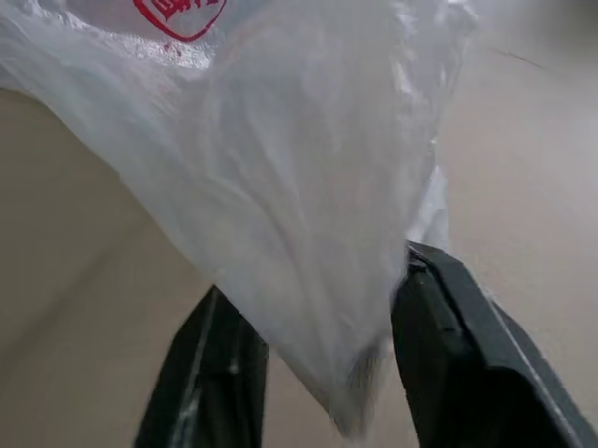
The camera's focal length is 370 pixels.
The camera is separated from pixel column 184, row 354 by six centimetres.
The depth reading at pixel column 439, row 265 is seven centimetres.
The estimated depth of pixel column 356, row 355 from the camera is seven centimetres.
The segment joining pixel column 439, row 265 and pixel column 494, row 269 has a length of ten centimetres.
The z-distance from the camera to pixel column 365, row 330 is seven centimetres.
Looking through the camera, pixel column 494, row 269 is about sixteen centimetres away.
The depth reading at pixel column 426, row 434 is seven centimetres.
